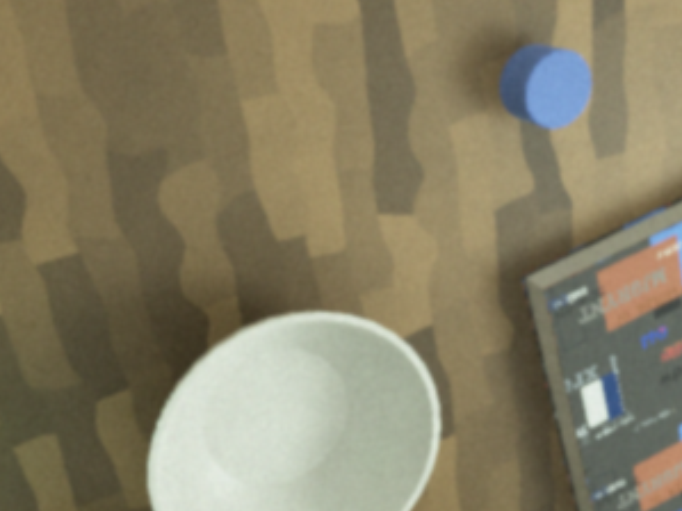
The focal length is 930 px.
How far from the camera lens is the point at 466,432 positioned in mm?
453

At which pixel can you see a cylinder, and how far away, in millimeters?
(546,85), 385 millimeters

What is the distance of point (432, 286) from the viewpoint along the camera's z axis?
0.42 metres

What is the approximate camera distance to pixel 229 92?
0.36 metres

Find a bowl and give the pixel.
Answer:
(293, 448)

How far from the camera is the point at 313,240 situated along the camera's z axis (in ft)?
1.29

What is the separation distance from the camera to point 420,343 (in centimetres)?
42.8

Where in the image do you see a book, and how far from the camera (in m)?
(662,363), 0.457 m

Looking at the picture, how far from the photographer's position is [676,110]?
43.9 cm
